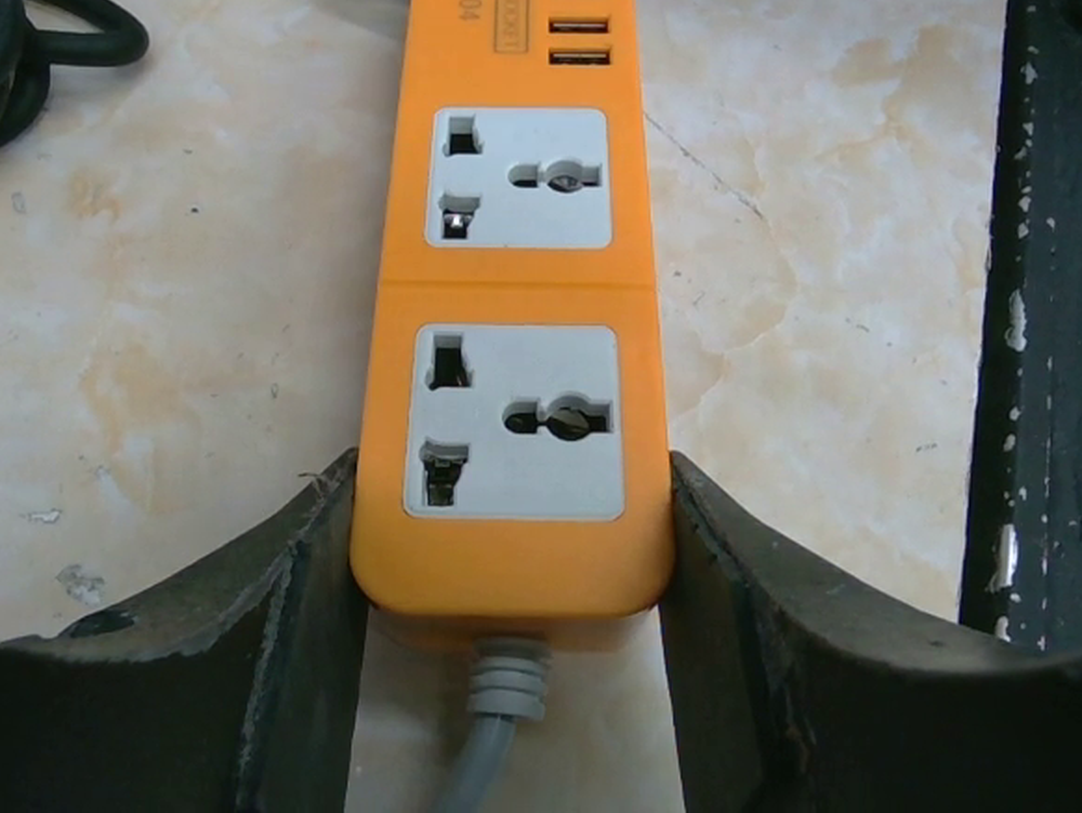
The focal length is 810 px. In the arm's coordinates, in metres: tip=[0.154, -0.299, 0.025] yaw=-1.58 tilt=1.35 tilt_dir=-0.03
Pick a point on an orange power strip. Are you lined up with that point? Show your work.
Orange power strip: at (510, 542)
Going straight down, the gripper lands at: (515, 470)
Gap right in the image: about -0.004 m
Gap up in the image: about -0.020 m
Image right, in the arm's axes = (cos(yaw), sin(yaw)) = (cos(-1.58), sin(-1.58)) = (-0.009, -1.000)
Image up, in the arm's axes = (-sin(yaw), cos(yaw)) = (1.000, -0.009)
Move = gap right * image right + gap up * image up = -0.004 * (-0.009, -1.000) + (-0.020) * (1.000, -0.009) = (-0.020, 0.004) m
New position = tip + move = (0.154, -0.299) + (-0.020, 0.004) = (0.134, -0.295) m
Distance to move = sqrt((-0.020)^2 + 0.004^2) = 0.02040 m
Lined up (within 0.02 m)? 0.02040 >= 0.02, so no
